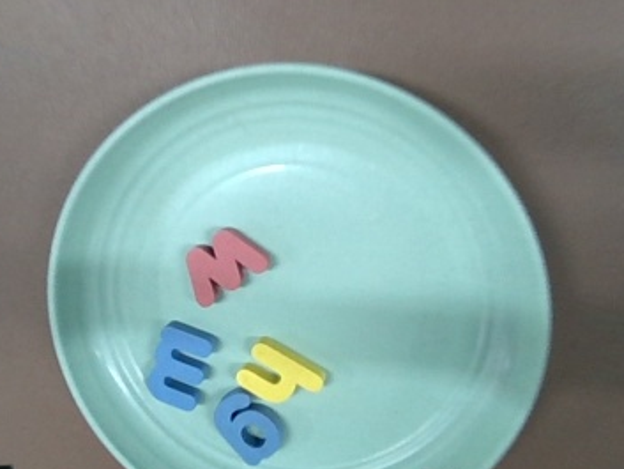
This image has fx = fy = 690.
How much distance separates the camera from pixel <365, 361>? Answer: 29.4 centimeters
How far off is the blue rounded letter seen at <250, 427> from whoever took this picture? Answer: 30.7 centimeters
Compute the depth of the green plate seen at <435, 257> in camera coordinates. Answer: 27.9 centimeters
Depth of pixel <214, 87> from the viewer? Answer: 25.5 centimeters
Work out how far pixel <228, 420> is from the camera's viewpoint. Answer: 30.2 centimeters
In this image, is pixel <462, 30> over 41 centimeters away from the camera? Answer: no
